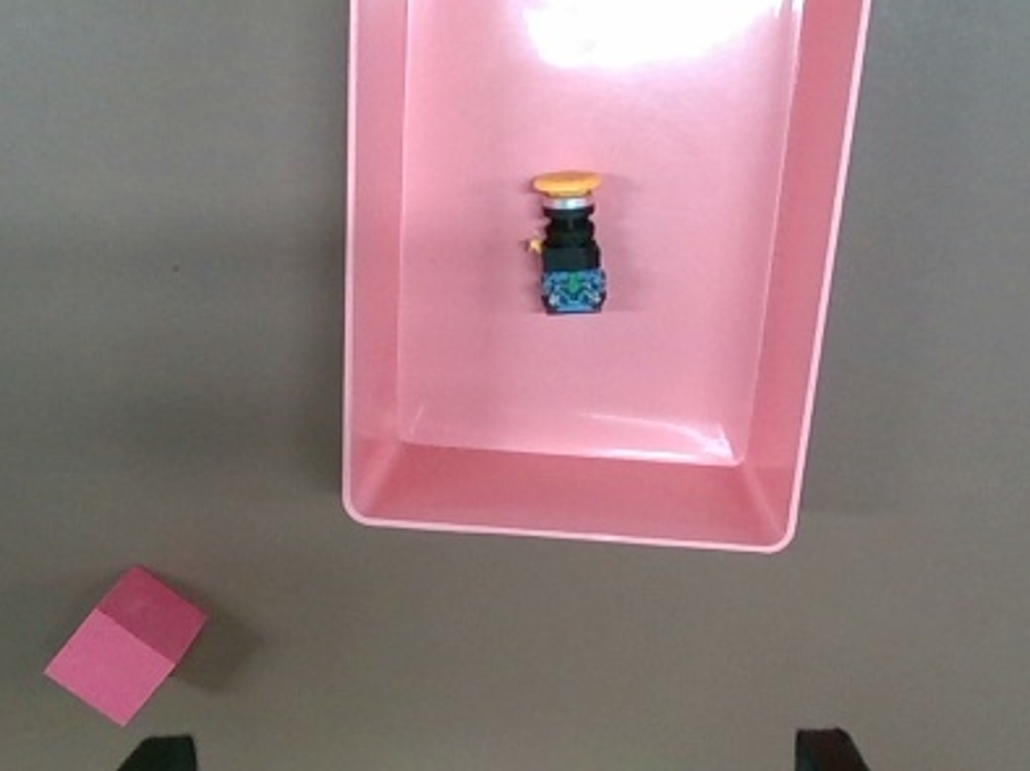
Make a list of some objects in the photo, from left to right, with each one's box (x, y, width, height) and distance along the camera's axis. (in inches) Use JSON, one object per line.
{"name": "pink cube", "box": [44, 567, 163, 157], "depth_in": 24.6}
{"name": "small toy figurine", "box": [528, 172, 78, 142], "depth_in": 22.5}

